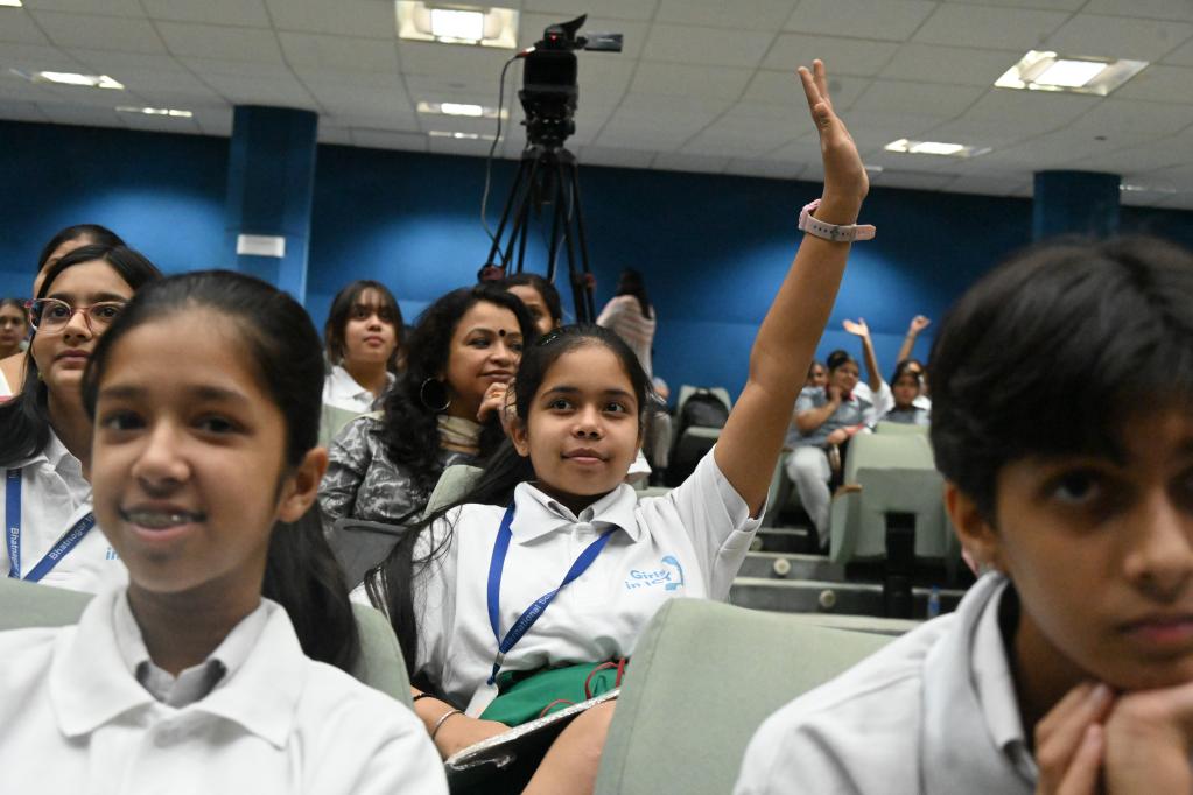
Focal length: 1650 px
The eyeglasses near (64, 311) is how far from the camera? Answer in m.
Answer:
About 2.32 m from the camera.
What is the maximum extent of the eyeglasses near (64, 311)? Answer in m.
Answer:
I'd say 0.13 m.
